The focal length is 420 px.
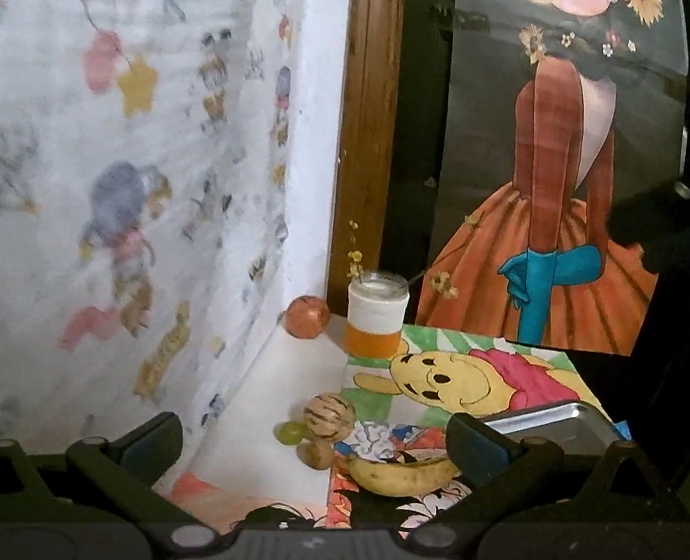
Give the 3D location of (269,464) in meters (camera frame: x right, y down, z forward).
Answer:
(-0.067, 0.167, 0.344)

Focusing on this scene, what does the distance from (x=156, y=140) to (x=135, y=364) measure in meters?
0.111

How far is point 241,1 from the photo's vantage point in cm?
22.1

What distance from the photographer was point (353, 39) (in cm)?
52.1

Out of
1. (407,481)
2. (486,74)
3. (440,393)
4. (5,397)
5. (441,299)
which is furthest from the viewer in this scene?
(441,299)

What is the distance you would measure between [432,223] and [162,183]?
674 mm

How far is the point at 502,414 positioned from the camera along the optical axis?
42.8 cm

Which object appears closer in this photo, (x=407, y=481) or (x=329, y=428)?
(x=407, y=481)

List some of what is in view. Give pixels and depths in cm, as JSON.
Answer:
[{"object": "small brown fruit", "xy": [315, 454], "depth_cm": 34.4}, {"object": "cartoon-print cloth", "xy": [59, 180], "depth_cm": 11.7}, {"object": "yellow banana", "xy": [402, 478], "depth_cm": 31.7}, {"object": "wooden post", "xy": [366, 113], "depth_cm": 55.4}, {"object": "metal tray", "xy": [547, 420], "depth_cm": 42.9}, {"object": "striped melon", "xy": [329, 417], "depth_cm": 36.8}]

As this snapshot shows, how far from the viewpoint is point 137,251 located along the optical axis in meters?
0.176

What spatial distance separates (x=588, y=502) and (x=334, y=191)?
0.566 metres

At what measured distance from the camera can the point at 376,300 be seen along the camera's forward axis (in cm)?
52.4

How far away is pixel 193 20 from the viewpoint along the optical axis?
18.0cm

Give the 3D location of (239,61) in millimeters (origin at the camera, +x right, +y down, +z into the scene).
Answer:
(-69, -152, 249)

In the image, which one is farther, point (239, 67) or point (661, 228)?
point (661, 228)

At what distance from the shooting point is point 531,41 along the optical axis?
667 millimetres

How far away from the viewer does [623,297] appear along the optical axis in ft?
2.644

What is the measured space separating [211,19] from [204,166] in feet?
0.299
